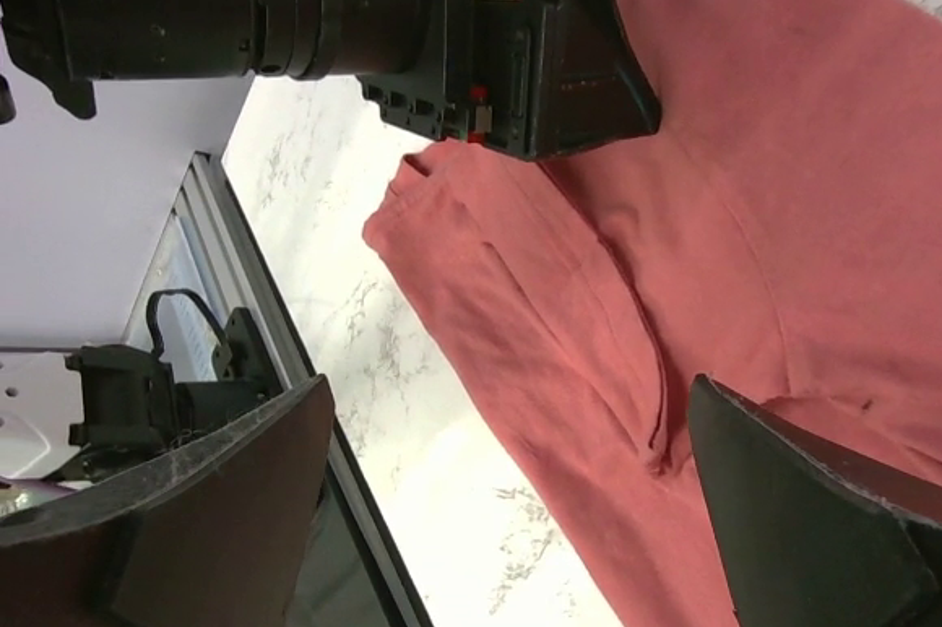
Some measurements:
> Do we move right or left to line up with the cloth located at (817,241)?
right
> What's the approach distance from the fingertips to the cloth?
roughly 8.9 centimetres
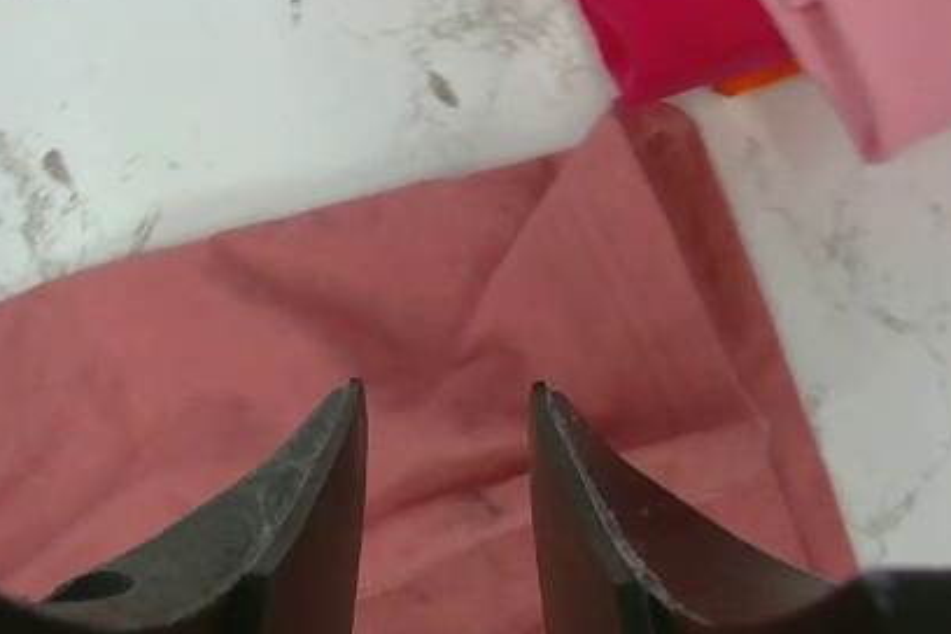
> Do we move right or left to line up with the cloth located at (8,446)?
left
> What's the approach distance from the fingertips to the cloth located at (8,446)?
roughly 6.4 centimetres
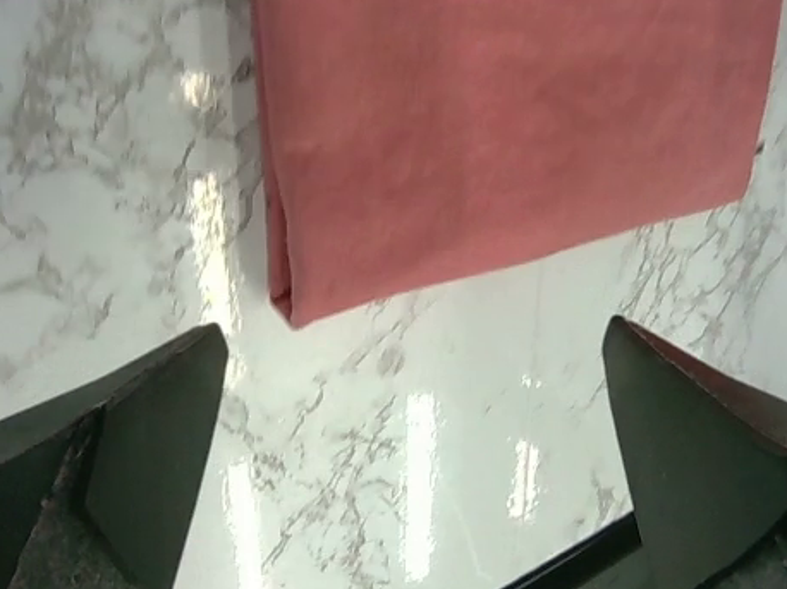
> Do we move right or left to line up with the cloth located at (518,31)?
right
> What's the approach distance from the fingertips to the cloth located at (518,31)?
roughly 12.3 centimetres
